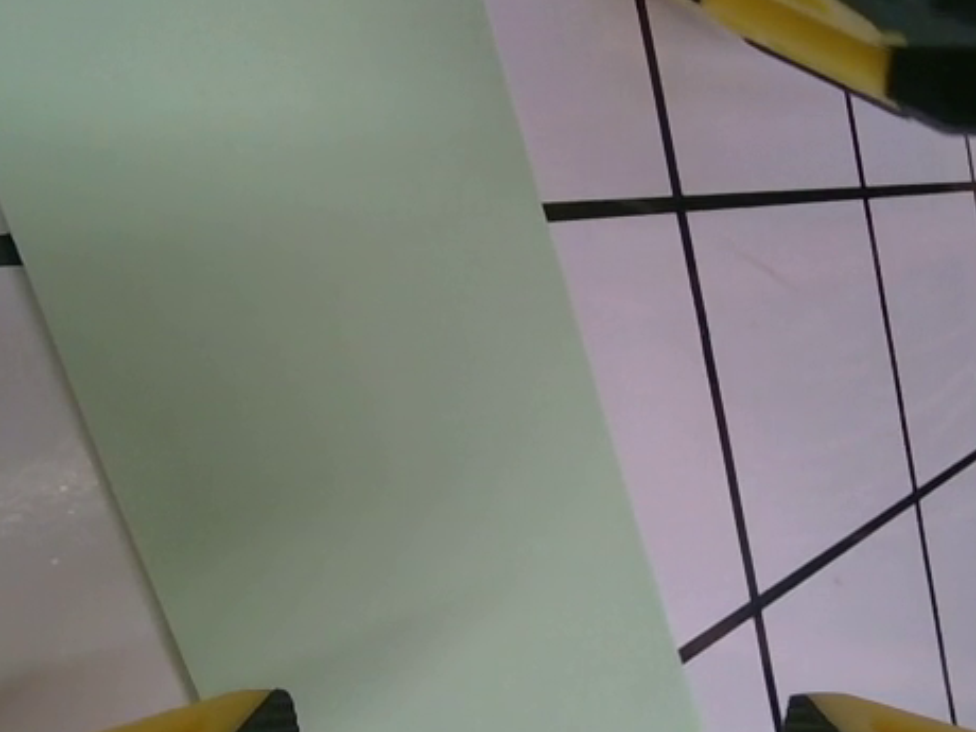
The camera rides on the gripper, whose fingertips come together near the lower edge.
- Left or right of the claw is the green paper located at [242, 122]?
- left
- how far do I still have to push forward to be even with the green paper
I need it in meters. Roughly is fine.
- 0.07 metres
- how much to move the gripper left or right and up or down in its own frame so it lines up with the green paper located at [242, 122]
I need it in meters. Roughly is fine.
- 0.05 metres to the left and 0.06 metres up
